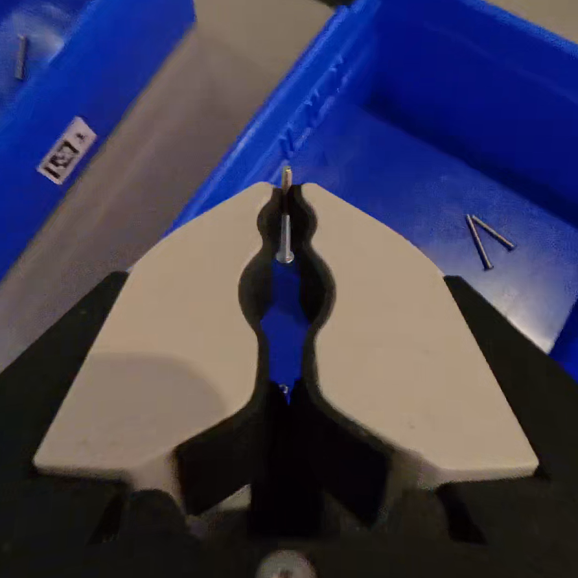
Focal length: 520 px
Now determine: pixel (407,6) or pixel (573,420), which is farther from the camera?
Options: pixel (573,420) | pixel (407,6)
pixel (407,6)
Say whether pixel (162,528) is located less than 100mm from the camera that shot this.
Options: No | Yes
Yes
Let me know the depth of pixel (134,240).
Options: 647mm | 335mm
335mm
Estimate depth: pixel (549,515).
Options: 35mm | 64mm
64mm
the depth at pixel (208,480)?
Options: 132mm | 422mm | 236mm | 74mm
74mm
